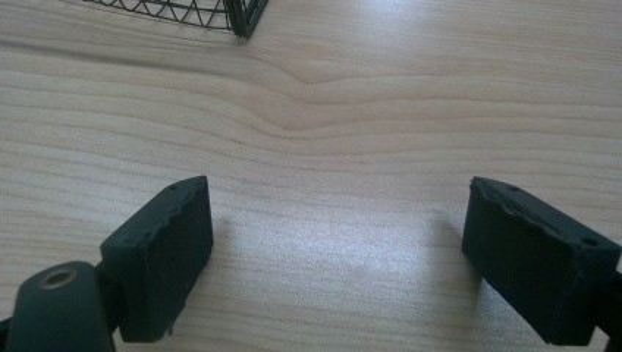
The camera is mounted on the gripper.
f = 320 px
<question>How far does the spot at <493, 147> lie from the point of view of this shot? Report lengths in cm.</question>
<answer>approximately 12.2 centimeters</answer>
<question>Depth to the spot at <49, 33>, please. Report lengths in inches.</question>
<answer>approximately 6.1 inches</answer>
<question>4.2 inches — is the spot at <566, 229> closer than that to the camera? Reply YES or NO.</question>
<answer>YES</answer>
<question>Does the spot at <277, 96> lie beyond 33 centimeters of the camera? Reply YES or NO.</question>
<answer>NO</answer>
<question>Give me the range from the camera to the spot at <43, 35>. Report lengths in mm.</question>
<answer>approximately 154 millimeters</answer>
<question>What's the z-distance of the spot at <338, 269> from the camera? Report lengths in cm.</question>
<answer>approximately 10.1 centimeters</answer>
